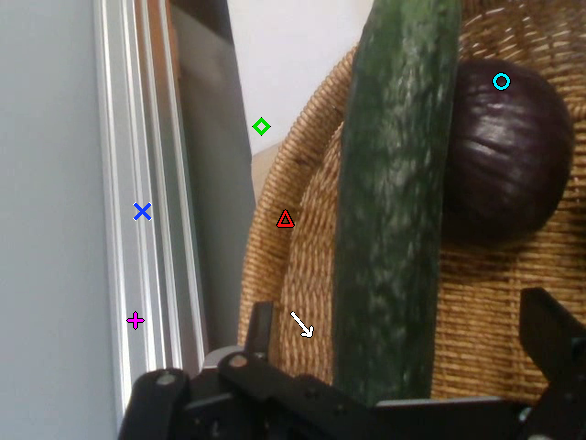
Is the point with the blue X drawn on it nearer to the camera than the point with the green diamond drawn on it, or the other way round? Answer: the point with the green diamond drawn on it
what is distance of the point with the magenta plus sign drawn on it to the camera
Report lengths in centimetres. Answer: 39.0 centimeters
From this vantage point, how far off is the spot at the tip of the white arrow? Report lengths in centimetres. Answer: 27.2 centimeters
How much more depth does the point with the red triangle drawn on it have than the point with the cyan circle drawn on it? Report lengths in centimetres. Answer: 5.6 centimeters
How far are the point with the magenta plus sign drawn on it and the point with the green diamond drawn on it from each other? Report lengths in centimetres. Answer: 16.3 centimeters
